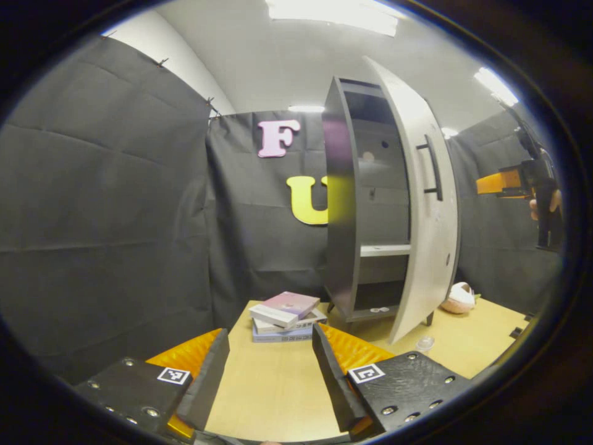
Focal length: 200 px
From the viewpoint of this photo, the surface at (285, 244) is 1.077 m away.
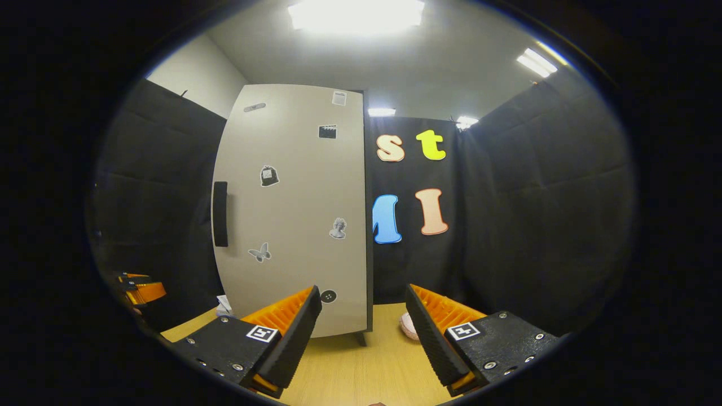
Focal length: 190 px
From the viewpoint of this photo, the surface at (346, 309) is 0.355 m away.
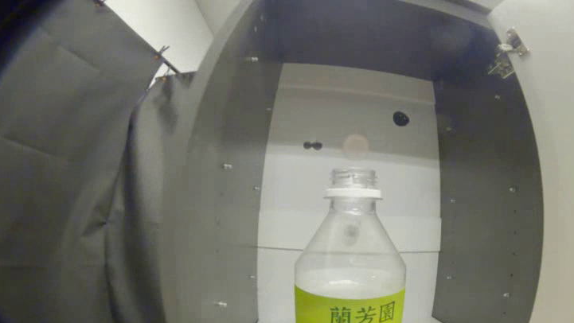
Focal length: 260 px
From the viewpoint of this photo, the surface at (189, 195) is 0.193 m away.
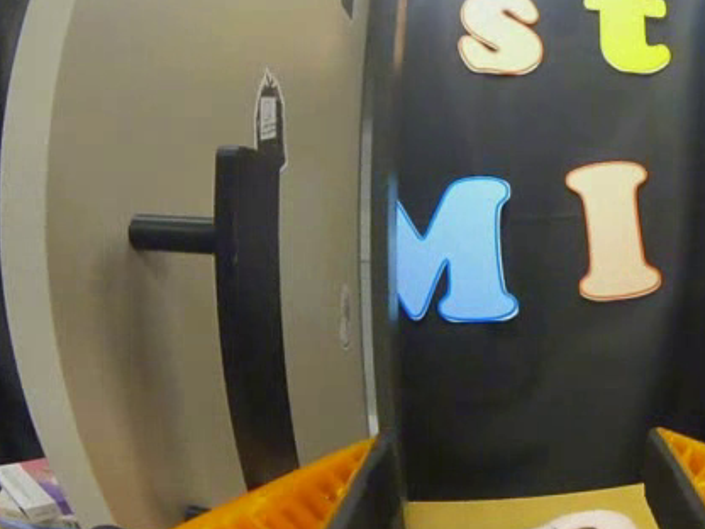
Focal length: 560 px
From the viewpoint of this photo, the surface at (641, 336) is 0.863 m away.
